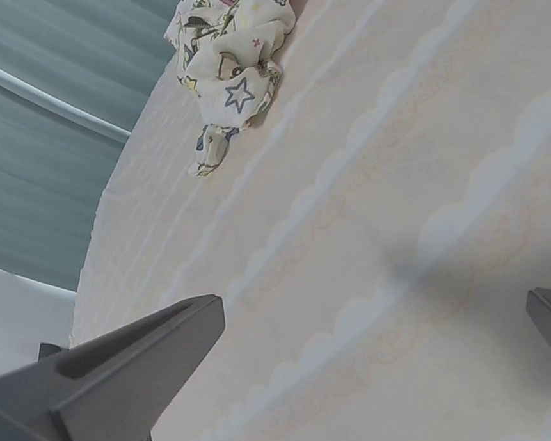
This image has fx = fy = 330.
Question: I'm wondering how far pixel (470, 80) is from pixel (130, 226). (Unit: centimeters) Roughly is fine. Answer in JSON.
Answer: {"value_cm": 67}

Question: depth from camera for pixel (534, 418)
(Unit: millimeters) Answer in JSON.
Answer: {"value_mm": 76}

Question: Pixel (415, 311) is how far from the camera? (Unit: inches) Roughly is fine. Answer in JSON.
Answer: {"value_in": 5}

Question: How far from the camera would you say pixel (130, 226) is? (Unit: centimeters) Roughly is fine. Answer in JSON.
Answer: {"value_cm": 67}

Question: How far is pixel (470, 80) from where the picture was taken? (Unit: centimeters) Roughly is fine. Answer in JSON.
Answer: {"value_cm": 12}

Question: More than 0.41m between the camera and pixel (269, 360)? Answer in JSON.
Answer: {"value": false}

